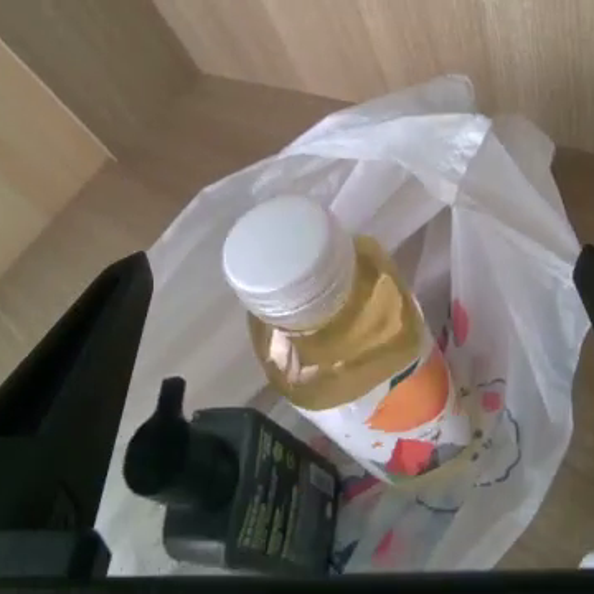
If a waterline drawn on the image rose steadily from its bottom edge, which of the dark pump bottle near x=246, y=487 or the cap near x=287, y=248 would it reach first? The dark pump bottle
A caption banner slides in from one edge of the photo. From which edge, bottom or top, must it come to cover the cap near x=287, y=248 before the dark pump bottle near x=246, y=487? Top
